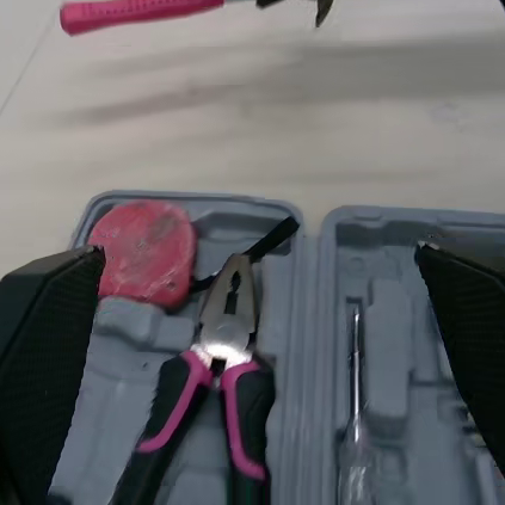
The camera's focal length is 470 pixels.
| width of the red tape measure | 6 cm |
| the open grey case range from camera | 21 cm |
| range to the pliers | 20 cm |
